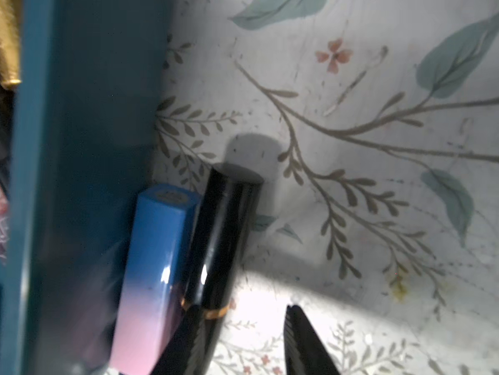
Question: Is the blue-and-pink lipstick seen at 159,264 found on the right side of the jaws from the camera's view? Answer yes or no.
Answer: No.

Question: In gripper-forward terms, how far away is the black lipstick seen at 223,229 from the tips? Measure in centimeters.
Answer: Around 1.5 cm forward.

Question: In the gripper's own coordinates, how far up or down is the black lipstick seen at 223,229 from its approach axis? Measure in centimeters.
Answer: Move 2.5 cm up.

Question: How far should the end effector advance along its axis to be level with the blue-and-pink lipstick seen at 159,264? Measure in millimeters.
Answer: Approximately 13 mm.

